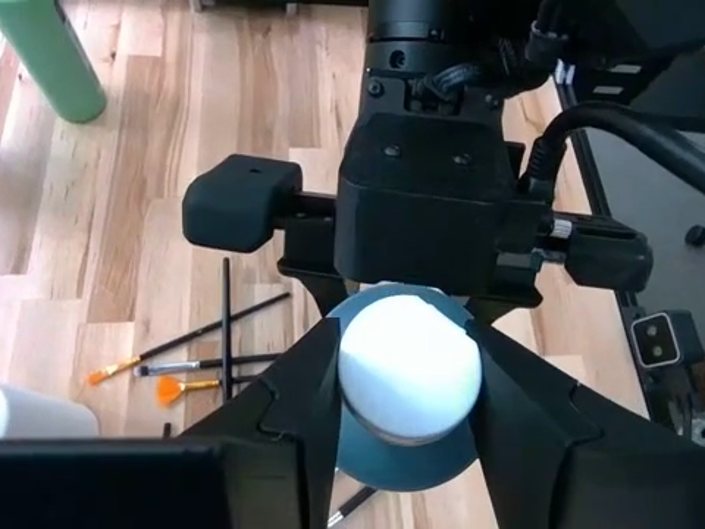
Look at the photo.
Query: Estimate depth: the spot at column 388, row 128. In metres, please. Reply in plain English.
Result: The spot at column 388, row 128 lies at roughly 0.152 metres from the camera.
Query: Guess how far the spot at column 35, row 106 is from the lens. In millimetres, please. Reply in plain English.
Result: The depth of the spot at column 35, row 106 is 462 millimetres.
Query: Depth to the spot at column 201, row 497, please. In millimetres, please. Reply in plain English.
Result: In camera coordinates, the spot at column 201, row 497 has a depth of 36 millimetres.
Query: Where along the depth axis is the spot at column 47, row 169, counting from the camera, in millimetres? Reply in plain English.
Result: The depth of the spot at column 47, row 169 is 439 millimetres.
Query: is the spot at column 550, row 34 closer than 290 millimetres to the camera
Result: Yes
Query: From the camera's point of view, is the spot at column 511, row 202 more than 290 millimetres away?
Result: No
